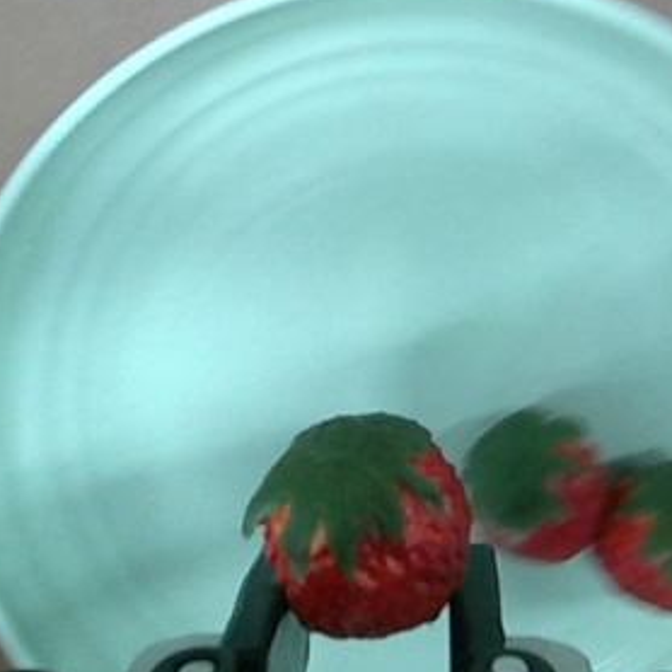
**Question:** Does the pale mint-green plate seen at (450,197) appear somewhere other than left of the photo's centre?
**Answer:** Yes

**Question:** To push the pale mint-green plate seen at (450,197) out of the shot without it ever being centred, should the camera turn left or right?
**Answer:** Left

